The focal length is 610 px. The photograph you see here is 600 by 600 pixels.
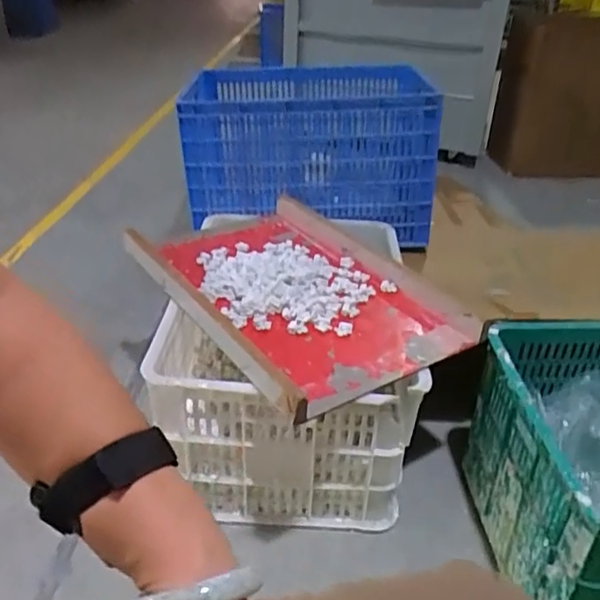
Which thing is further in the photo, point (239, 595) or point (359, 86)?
point (359, 86)

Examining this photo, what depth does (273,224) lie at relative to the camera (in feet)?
4.281

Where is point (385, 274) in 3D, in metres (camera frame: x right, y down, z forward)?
(0.152, -0.046, 1.085)

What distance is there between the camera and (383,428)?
0.890 metres

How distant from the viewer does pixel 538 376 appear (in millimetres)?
1053

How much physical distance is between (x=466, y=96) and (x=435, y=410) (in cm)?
143.2

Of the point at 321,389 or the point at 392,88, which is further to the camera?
the point at 392,88

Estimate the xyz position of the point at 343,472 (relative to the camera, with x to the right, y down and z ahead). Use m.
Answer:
(0.069, 0.274, 0.969)

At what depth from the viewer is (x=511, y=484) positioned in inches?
37.49

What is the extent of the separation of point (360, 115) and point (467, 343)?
0.723m

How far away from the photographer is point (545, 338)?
1.025 metres

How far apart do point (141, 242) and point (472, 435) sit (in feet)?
2.273

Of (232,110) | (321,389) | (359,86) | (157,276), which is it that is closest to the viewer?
(321,389)

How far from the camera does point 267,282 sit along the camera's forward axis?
103.4 cm

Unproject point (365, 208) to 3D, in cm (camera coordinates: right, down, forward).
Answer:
(16.5, -23.1, 153.9)

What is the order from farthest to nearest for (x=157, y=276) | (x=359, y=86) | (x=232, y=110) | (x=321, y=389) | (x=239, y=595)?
(x=359, y=86) > (x=232, y=110) > (x=157, y=276) > (x=321, y=389) > (x=239, y=595)

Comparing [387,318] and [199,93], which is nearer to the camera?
[387,318]

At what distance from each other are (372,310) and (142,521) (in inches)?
29.24

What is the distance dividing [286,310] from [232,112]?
64.1 cm

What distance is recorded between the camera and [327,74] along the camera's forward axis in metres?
1.681

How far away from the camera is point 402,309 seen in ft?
3.414

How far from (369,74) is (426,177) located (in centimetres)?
33.6

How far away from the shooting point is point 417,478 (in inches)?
44.16
